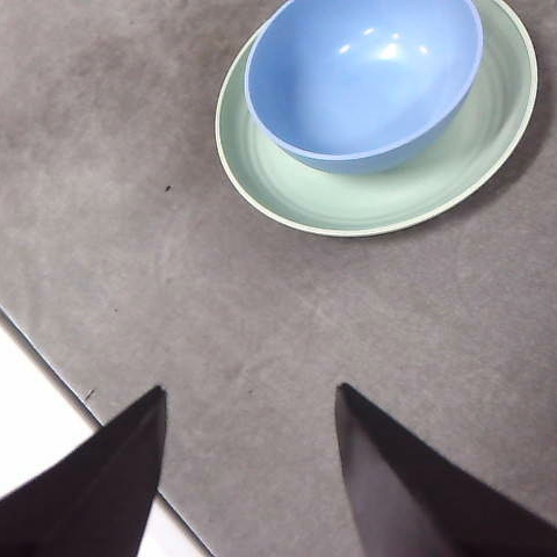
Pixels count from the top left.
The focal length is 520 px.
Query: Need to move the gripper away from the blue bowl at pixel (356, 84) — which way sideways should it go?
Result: Left
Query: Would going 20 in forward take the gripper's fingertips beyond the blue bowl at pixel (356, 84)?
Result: Yes
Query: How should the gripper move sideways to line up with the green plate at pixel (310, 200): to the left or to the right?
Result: Right
